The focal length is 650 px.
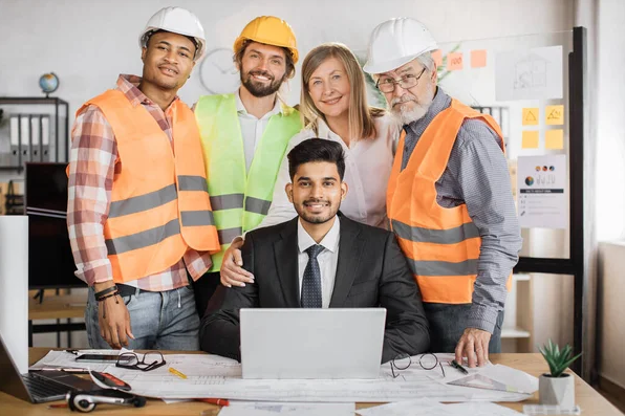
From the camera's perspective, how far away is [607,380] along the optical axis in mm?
3968

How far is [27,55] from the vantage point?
4704mm

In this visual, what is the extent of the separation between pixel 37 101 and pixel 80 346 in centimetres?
177

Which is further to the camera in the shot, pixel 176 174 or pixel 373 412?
pixel 176 174

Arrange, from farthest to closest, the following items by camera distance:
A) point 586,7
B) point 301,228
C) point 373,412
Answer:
point 586,7
point 301,228
point 373,412

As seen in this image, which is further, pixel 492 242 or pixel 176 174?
pixel 176 174

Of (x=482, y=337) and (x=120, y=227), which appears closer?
(x=482, y=337)

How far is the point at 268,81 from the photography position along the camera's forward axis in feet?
9.13

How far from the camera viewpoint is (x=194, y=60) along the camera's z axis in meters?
2.67

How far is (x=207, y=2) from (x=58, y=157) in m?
1.55

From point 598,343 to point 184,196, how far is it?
9.60 feet

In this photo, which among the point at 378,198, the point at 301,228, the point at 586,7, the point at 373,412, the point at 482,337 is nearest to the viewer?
the point at 373,412

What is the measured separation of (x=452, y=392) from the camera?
5.09 ft

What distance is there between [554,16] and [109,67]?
320cm

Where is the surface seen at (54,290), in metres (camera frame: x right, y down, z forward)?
(-1.82, 0.58, 4.55)

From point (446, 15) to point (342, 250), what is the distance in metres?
2.97

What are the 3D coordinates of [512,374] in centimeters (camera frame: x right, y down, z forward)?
(52, 44, 170)

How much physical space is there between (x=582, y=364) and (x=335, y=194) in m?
2.10

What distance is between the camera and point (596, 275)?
4144 millimetres

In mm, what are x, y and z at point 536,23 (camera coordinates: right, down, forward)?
(1583, -1305, 4583)

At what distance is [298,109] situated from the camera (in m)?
2.96

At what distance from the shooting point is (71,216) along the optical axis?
2.32 metres

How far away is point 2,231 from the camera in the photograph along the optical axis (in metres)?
1.69
